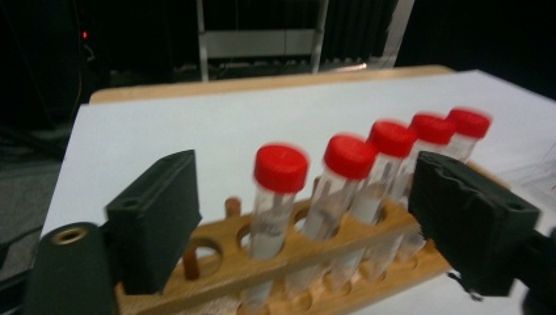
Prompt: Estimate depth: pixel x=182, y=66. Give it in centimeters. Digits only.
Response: 213

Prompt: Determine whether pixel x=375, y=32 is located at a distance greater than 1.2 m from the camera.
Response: Yes.

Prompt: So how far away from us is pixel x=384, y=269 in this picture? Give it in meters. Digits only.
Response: 0.20

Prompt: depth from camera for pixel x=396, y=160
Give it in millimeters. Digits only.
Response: 131

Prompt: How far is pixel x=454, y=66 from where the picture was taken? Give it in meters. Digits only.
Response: 1.26

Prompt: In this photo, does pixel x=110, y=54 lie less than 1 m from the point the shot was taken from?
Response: No.

